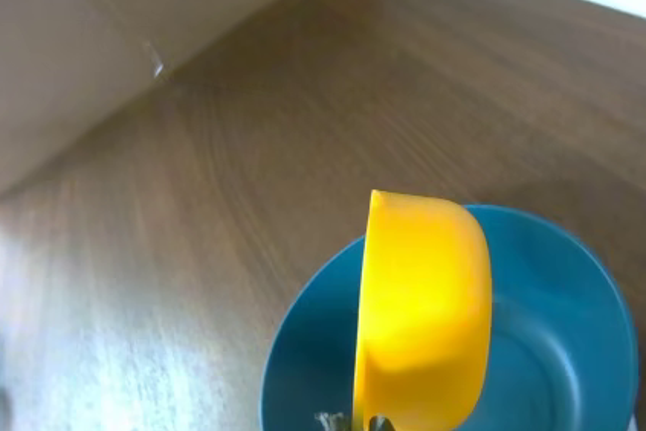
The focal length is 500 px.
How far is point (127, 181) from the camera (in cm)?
67.0
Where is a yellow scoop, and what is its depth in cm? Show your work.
Pixel: (425, 285)
Edge pixels: (358, 311), (490, 320)
Span in the image = √((490 − 358)² + (320 − 311)²) = 132 px
Real span ≈ 3.0 cm
Distance = focal length × real span ÷ span in the image = 500 × 3.0 ÷ 132 = 11.4 cm
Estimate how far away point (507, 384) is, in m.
0.261
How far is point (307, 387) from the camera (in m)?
0.264
